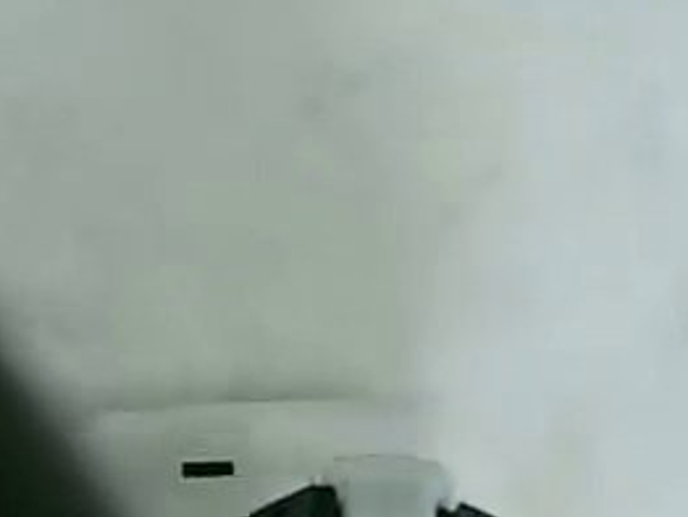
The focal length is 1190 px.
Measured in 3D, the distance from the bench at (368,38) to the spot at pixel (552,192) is 37mm.
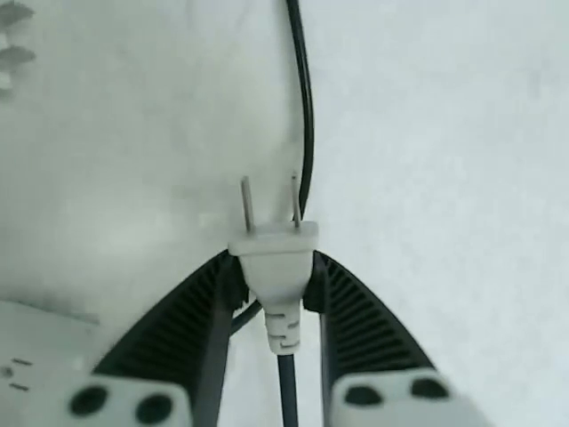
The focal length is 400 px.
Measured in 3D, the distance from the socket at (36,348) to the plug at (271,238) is 109mm.
